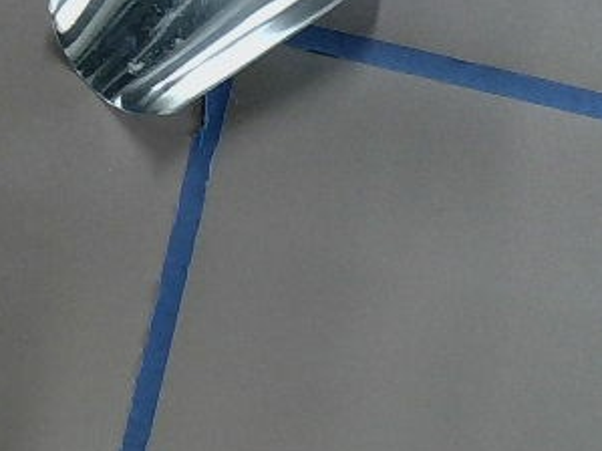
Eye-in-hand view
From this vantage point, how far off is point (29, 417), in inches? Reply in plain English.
Point (29, 417) appears at a camera distance of 13.7 inches.
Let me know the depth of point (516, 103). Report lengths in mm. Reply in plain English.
Point (516, 103) appears at a camera distance of 382 millimeters.
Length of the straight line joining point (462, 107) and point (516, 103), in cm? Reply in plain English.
Measured point to point, point (462, 107) and point (516, 103) are 2.1 centimeters apart.
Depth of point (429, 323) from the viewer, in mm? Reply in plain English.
The range from the camera to point (429, 323) is 374 millimeters.
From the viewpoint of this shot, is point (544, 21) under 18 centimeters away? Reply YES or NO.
NO
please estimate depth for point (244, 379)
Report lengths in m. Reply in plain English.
Along the camera's viewing axis, point (244, 379) is 0.362 meters out.
